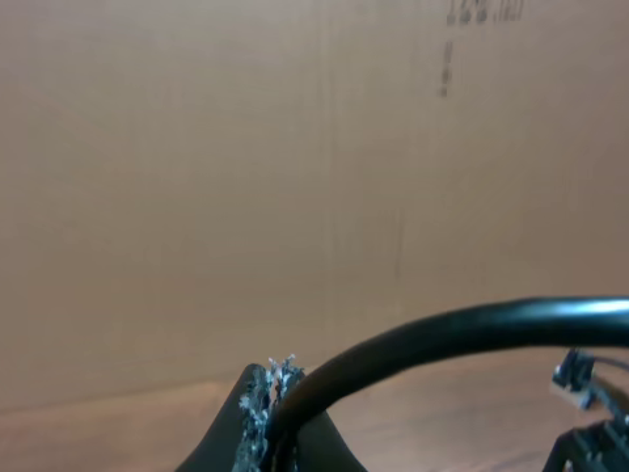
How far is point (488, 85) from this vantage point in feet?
2.24

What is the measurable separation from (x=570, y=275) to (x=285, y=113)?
682 millimetres

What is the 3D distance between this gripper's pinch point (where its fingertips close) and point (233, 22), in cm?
57.9

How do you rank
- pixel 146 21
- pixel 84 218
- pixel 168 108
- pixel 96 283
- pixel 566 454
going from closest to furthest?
pixel 566 454 < pixel 146 21 < pixel 168 108 < pixel 84 218 < pixel 96 283

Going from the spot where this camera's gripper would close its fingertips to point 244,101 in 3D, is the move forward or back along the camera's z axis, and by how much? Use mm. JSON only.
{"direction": "forward", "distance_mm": 523}

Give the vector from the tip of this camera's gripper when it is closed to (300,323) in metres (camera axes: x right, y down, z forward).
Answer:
(-0.020, 0.136, 0.736)

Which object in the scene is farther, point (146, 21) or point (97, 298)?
point (97, 298)

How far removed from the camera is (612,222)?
861 millimetres

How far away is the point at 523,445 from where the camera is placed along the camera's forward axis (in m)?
0.72

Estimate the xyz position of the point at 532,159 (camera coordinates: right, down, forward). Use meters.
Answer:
(0.373, -0.132, 0.761)

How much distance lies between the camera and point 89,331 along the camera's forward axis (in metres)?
0.75

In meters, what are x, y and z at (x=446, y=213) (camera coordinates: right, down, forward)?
(0.233, -0.041, 0.780)

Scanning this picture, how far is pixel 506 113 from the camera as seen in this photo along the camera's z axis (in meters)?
0.71

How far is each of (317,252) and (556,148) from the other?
0.45 metres

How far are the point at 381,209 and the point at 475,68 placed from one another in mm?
258

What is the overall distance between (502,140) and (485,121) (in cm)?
5.1

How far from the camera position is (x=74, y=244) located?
26.19 inches

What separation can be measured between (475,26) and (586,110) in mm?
257

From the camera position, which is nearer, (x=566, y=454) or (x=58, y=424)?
(x=566, y=454)

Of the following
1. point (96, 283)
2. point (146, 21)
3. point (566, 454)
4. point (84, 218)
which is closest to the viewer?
point (566, 454)

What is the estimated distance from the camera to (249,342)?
828 millimetres

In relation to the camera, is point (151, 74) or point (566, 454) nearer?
point (566, 454)

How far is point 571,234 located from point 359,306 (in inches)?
16.99

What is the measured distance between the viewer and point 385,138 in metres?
0.69

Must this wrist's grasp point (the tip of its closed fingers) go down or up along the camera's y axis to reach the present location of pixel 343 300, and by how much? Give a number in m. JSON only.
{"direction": "down", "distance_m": 0.091}

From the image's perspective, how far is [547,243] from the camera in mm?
856

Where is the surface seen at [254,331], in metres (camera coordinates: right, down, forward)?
(-0.117, 0.184, 0.817)
